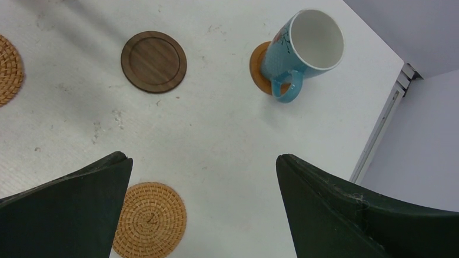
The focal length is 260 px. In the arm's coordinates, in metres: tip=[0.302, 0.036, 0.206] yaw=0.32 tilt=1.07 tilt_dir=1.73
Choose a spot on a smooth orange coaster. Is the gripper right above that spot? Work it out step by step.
Smooth orange coaster: pixel (259, 63)
Spot straight below the gripper: (161, 166)
Error right in the picture ~ 0.148 m
Error up in the picture ~ 0.163 m
Picture right, in the arm's axes = (cos(yaw), sin(yaw)) = (cos(0.32), sin(0.32)) = (0.949, 0.315)
Picture up, in the arm's axes = (-sin(yaw), cos(yaw)) = (-0.315, 0.949)
Move = error right * picture right + error up * picture up = 0.148 * (0.949, 0.315) + 0.163 * (-0.315, 0.949) = (0.089, 0.201) m
New position = tip + move = (0.302, 0.036) + (0.089, 0.201) = (0.391, 0.237) m
Distance to move = sqrt(0.089**2 + 0.201**2) = 0.220 m
Lined up (within 0.02 m)? 0.220 >= 0.02, so no
